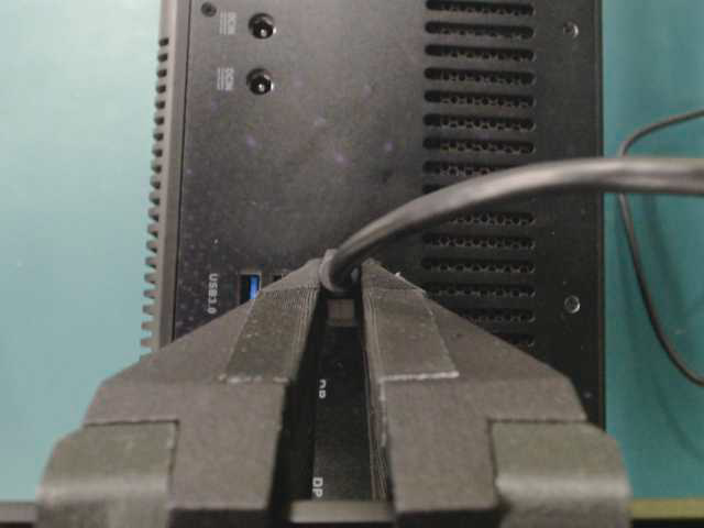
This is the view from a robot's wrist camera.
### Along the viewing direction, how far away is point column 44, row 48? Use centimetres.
roughly 37.2 cm

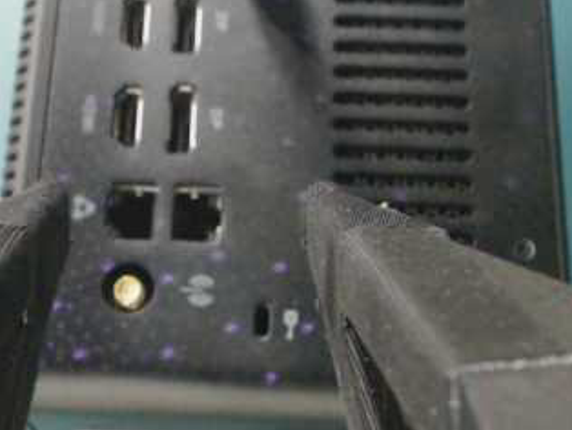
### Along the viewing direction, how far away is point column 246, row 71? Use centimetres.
roughly 26.8 cm

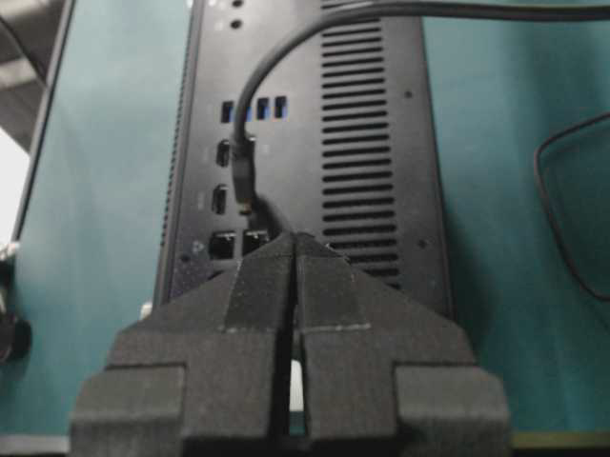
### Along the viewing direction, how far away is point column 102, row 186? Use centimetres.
roughly 53.7 cm

